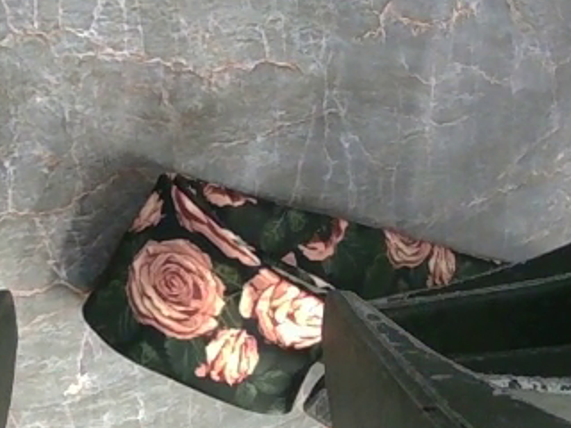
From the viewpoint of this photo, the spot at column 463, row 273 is 267mm away.
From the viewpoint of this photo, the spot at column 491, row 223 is 295mm away.
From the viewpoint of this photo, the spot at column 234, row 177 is 211mm away.
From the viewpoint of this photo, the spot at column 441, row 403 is 94mm away.
